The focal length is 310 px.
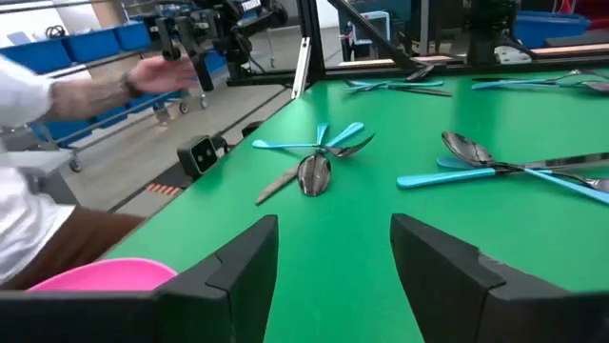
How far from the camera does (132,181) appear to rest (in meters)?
2.18

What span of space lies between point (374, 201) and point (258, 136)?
10.55 inches

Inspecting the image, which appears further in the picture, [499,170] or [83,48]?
[83,48]

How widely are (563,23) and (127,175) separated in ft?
10.73

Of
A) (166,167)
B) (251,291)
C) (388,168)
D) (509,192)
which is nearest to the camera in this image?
(251,291)

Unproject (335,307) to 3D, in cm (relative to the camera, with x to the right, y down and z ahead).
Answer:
(2.1, 9.8, 22.5)

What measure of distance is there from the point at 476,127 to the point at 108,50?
10.807 feet

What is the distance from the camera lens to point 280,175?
398 mm

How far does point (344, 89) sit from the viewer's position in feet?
2.22

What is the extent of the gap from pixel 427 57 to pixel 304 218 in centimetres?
58.3

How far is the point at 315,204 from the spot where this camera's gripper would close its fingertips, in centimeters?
22.8

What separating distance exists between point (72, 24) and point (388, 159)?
3.96 m

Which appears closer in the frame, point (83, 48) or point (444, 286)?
point (444, 286)

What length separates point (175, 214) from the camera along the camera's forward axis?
359 mm

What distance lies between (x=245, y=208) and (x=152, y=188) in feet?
6.41

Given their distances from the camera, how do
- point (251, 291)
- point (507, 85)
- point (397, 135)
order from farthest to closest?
point (507, 85)
point (397, 135)
point (251, 291)

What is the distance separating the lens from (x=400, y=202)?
1.039ft

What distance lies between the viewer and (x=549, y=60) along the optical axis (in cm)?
56.9

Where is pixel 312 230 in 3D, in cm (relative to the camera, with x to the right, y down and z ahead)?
(0.6, 5.6, 30.0)

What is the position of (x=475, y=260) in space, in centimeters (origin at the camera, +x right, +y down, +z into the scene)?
(3.9, 2.0, 7.0)

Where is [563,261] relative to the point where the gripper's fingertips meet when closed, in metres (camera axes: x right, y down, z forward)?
(0.181, 0.047, 0.117)

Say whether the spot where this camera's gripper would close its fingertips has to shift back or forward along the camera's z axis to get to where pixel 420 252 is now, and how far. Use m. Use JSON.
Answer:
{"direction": "back", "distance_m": 0.025}

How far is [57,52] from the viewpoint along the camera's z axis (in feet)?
8.09

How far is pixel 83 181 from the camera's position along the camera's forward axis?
2308mm

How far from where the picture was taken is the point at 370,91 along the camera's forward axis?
25.07 inches

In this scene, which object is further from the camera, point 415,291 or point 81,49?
point 81,49

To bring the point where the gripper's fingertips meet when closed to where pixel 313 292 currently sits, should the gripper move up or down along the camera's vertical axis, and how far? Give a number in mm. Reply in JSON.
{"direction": "down", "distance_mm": 75}
